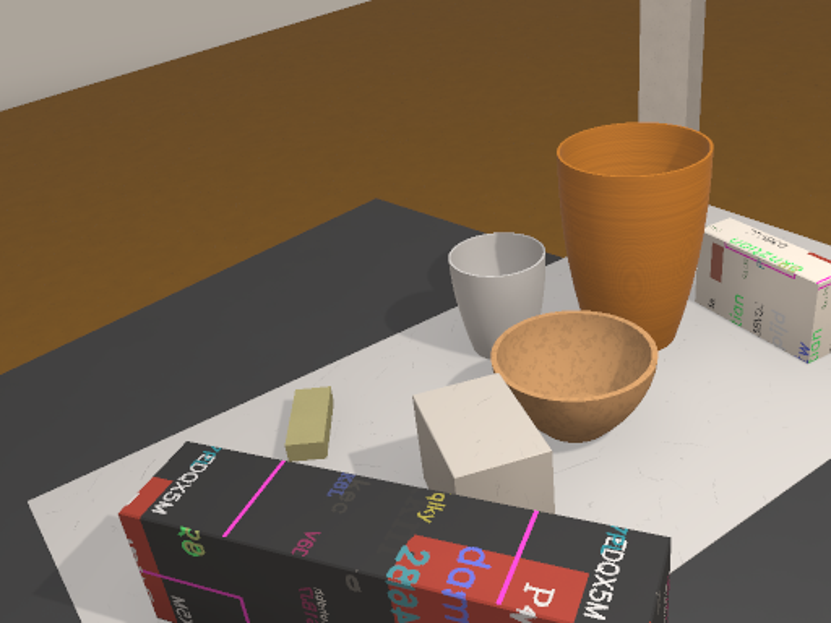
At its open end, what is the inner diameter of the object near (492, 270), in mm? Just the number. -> 58
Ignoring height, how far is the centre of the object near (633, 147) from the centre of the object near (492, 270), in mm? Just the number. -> 85
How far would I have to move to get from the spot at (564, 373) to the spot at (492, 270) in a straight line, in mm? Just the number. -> 98
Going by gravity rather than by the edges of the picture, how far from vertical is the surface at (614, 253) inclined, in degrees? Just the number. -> 5
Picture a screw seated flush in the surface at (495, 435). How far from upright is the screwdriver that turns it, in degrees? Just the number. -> 0
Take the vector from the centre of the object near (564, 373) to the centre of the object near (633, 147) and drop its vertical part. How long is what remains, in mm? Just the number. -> 102
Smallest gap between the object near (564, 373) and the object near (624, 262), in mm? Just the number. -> 18
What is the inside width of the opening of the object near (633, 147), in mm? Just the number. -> 86
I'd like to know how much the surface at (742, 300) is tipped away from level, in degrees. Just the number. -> 90
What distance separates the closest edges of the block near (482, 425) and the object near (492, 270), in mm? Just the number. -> 85
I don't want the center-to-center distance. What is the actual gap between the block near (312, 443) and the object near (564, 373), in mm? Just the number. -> 103
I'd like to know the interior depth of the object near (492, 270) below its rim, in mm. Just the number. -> 64
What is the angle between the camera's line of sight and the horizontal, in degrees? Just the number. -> 30
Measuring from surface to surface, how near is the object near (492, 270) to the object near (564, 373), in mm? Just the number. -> 20
